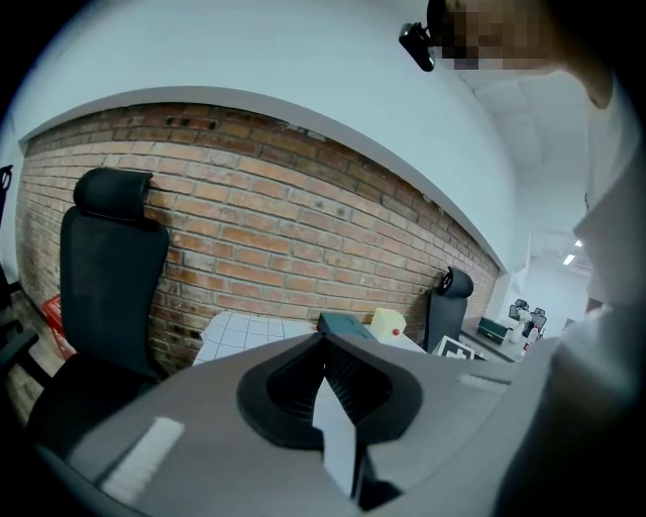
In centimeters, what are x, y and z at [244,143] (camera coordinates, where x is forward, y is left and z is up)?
(40.3, 25.4, 38.0)

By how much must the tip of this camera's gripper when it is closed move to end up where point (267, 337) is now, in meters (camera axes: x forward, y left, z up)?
(0.318, 0.174, -0.191)

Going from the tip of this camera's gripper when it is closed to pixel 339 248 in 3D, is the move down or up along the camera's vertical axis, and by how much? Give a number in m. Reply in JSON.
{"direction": "up", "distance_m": 0.091}

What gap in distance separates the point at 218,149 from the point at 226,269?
402mm

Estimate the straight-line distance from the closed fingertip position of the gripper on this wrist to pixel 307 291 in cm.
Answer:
46.5

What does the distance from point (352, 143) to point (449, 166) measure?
1.607ft

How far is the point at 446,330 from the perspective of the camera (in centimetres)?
72.0

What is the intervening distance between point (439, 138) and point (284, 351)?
2.931 ft

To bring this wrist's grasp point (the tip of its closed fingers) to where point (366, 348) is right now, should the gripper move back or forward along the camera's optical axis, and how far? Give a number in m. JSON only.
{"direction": "back", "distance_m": 0.027}

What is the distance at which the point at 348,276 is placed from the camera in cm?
60.6

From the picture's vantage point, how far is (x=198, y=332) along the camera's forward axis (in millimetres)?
463

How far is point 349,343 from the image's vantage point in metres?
0.09

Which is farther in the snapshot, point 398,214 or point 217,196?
point 398,214

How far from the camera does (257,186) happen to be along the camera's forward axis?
0.45 m

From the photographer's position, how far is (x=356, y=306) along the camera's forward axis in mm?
647

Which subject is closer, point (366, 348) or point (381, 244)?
point (366, 348)

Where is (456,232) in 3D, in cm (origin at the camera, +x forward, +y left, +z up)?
(80.4, -88.2, 17.1)

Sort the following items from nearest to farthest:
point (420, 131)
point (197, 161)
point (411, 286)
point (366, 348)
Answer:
1. point (366, 348)
2. point (197, 161)
3. point (420, 131)
4. point (411, 286)

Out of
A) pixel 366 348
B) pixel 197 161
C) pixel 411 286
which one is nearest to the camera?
pixel 366 348

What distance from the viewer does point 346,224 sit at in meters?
0.56

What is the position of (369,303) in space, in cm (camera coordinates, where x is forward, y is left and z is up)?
(66.7, -21.9, -20.4)

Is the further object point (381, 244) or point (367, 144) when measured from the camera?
point (381, 244)

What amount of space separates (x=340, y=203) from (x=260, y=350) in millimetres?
539

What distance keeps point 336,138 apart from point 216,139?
0.40m

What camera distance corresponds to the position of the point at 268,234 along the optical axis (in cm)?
48.8

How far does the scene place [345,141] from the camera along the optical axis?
17.14 inches

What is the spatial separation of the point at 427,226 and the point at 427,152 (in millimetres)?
373
